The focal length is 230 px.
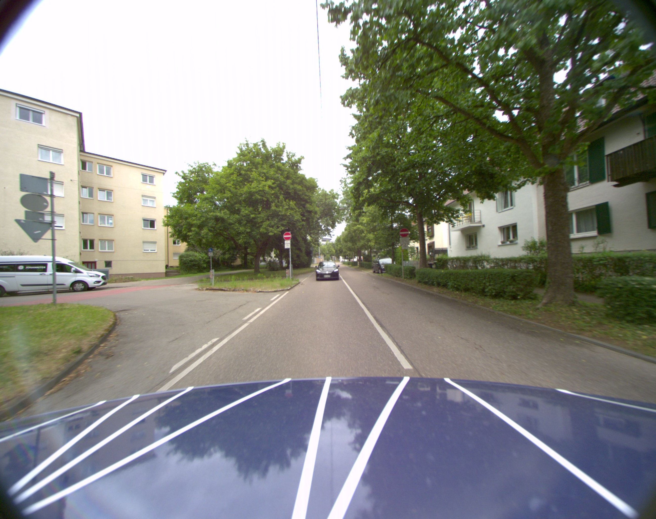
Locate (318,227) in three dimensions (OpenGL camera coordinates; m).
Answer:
(-1.79, 5.59, -37.41)

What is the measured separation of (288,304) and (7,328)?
7.10 meters

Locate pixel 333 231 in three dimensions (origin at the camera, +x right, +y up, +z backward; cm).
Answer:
(77, 605, -4604)

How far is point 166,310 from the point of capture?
28.5 ft

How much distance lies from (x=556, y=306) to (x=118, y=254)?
37.0 metres

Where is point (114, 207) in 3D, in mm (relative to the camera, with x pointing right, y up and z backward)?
(-25097, 6289, -26852)

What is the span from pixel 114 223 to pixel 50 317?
26913 mm

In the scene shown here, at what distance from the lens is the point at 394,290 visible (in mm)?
11575

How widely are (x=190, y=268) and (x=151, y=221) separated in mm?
8758

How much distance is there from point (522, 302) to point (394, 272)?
11.2 meters

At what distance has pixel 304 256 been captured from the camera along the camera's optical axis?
121 feet

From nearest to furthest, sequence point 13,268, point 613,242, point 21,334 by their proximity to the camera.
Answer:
1. point 21,334
2. point 613,242
3. point 13,268

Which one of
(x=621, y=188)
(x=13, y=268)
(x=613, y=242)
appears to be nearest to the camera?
(x=621, y=188)

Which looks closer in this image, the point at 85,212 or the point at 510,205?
the point at 510,205

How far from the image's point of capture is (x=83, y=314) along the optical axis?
24.0 feet

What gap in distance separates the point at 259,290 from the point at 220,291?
8.59ft

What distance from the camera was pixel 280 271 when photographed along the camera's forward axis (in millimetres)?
30309

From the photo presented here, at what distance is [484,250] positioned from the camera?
17852 millimetres

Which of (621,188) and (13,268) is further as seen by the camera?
(13,268)

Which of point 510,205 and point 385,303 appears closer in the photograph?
point 385,303

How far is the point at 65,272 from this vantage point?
606 inches

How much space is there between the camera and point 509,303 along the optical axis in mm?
6534

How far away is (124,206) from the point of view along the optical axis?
2748 cm
